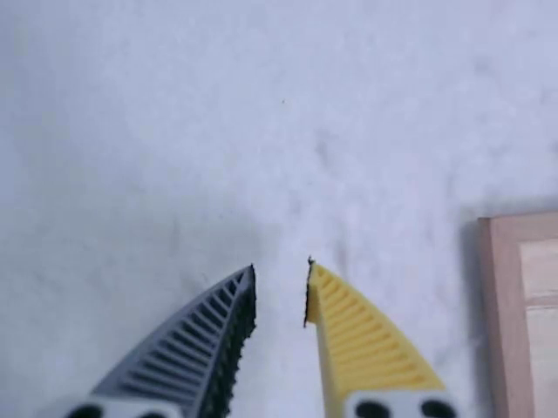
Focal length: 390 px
Input: Please tell me the depth of the surface at (365, 236) as seen from the camera.
1. 11.0 inches
2. 6.0 inches
Output: 2.
Input: Work out how far the surface at (482, 325) is from the camera's viewpoint.
1. 10.2 inches
2. 5.9 inches
Output: 2.
Input: What's the range from the camera to the surface at (523, 295)?
1. 25.9 inches
2. 12.2 inches
3. 5.8 inches
Output: 3.
Input: For this image, determine the depth of the surface at (176, 210).
1. 6.0 inches
2. 3.4 inches
Output: 1.
